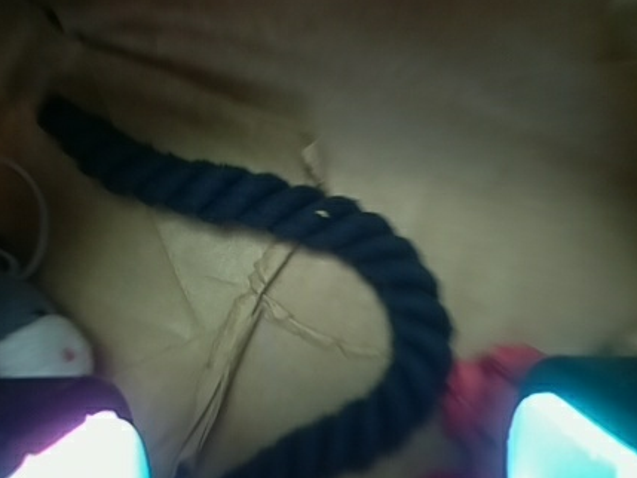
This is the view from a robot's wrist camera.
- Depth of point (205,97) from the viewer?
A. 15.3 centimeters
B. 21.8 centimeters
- A
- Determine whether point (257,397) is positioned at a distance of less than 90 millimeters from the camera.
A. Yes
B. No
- B
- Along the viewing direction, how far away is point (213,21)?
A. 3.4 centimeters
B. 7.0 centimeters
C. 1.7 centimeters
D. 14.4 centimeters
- D
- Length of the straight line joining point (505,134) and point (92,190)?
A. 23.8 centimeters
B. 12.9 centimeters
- B
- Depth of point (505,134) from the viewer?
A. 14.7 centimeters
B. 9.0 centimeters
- A
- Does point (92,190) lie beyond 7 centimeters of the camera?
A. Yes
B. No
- A
